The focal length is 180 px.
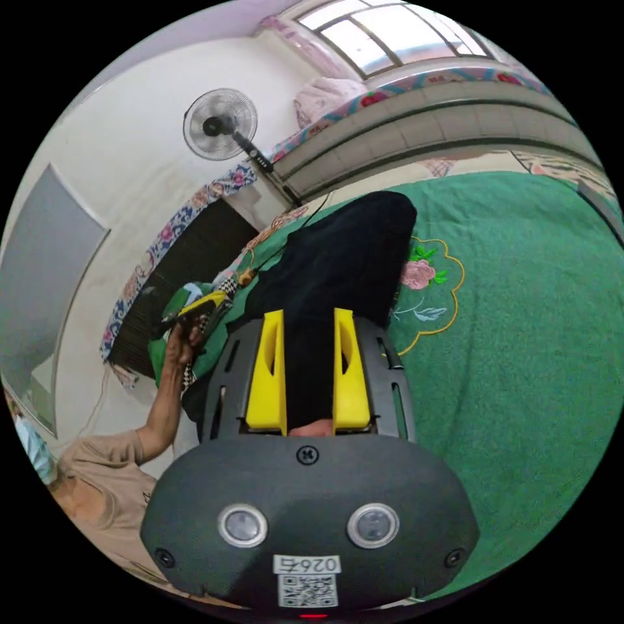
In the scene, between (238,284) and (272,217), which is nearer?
(238,284)

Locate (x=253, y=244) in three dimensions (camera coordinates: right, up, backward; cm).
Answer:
(-35.8, 42.8, -99.9)

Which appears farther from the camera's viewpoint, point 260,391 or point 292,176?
point 292,176

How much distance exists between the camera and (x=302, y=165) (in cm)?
114.1

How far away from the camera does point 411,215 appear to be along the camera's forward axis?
27.3 centimetres

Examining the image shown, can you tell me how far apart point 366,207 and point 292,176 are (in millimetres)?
1410

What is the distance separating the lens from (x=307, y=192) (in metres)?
1.388

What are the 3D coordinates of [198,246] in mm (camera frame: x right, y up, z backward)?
(-805, 490, -1069)

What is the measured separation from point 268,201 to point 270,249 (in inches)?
40.96

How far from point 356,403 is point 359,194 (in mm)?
700

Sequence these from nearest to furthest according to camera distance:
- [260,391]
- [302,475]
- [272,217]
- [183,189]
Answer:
[302,475] → [260,391] → [183,189] → [272,217]

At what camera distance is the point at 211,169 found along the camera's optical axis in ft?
3.442

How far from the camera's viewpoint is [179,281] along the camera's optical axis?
103.7 cm

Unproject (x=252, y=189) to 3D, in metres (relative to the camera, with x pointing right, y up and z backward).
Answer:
(-0.541, 1.111, -1.324)

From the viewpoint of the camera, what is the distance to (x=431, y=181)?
332 millimetres

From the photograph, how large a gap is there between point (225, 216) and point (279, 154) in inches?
26.18

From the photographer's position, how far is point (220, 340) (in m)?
0.595

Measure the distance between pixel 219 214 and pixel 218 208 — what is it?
51 millimetres

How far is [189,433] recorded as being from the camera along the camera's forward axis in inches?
13.58

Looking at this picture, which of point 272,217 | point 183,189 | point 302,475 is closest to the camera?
point 302,475

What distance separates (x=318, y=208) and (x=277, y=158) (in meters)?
0.966

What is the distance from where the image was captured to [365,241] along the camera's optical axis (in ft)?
0.877

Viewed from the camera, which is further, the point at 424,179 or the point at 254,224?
the point at 254,224
